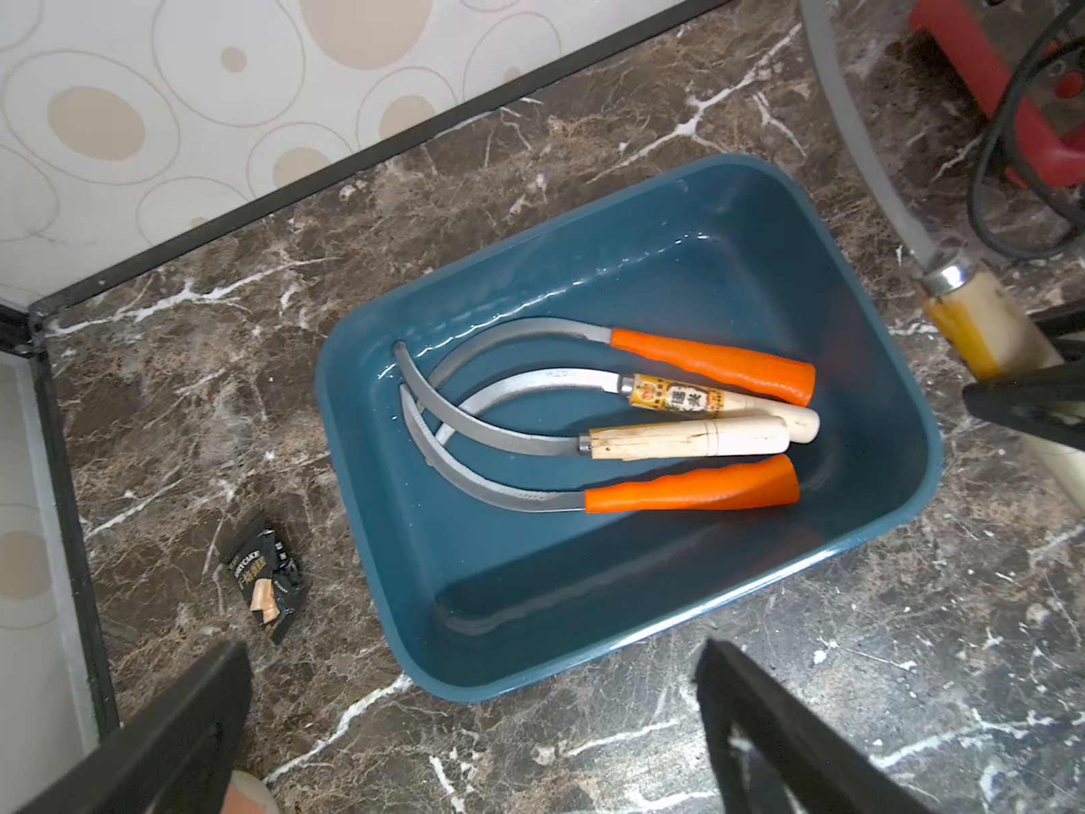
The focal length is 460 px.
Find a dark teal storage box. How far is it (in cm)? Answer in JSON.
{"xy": [704, 256], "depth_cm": 36.6}
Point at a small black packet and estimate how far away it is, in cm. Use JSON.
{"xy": [261, 566], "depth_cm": 33.9}
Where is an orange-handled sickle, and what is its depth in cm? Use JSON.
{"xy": [767, 374], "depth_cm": 33.0}
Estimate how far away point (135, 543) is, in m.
0.37
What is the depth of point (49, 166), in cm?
35.3
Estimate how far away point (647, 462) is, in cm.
34.4
